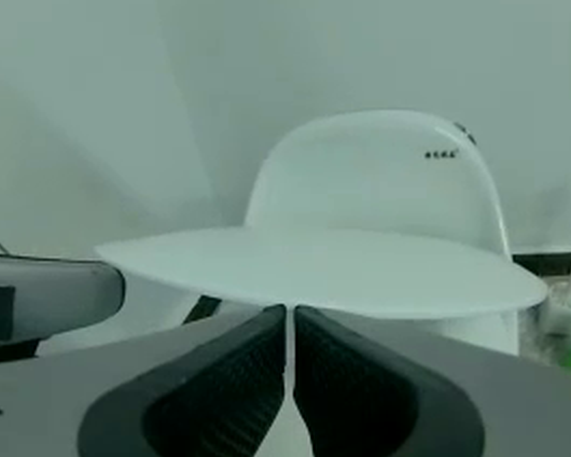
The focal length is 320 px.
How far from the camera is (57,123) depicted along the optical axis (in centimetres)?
54.9

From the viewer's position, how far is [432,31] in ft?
1.876

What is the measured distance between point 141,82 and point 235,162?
13.83 inches

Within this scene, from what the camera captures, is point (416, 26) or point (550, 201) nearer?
point (416, 26)

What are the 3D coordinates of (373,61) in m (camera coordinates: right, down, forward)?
(0.202, -0.372, 0.652)

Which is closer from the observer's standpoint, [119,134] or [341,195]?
[341,195]

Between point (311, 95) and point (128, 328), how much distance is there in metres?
0.723

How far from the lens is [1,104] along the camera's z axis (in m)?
0.439

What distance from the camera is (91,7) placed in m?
0.556

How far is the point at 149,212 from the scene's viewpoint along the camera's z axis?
81.2 cm

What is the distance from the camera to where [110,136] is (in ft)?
2.219

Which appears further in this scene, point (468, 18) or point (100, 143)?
point (100, 143)

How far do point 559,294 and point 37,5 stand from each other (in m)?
1.322

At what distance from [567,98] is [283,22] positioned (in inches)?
27.31

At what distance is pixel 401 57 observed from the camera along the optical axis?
0.626 metres

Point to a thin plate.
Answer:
(315, 264)

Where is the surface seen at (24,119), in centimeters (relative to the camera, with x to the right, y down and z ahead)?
(-48.4, -17.5, 48.5)

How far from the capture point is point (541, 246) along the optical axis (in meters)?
0.776
